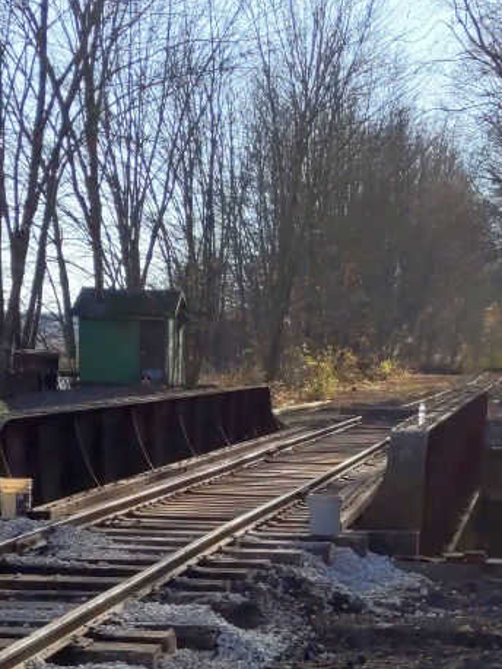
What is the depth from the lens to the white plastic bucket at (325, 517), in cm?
1193.0
